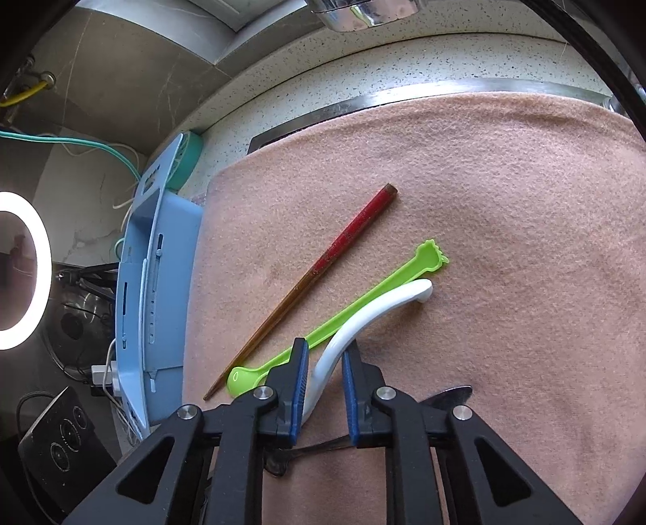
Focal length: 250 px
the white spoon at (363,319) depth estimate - 4 in
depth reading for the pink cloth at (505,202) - 3 in
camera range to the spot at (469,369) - 4 in
